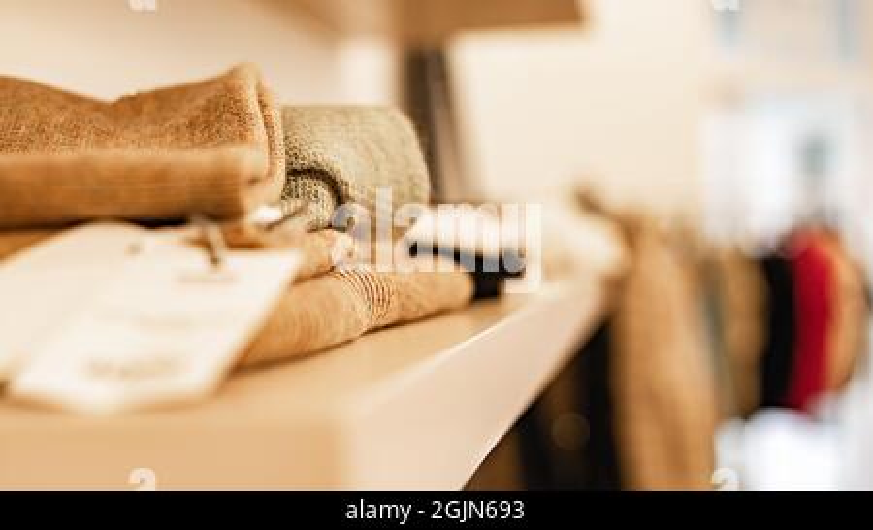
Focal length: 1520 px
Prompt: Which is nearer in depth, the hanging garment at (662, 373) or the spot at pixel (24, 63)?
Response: The spot at pixel (24, 63)

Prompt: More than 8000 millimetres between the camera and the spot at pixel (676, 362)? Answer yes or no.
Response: No

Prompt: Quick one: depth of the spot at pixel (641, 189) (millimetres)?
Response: About 6123 millimetres

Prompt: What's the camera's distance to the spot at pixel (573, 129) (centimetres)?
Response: About 599.1 centimetres

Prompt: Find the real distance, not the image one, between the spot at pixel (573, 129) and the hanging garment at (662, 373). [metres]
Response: About 2.006 metres

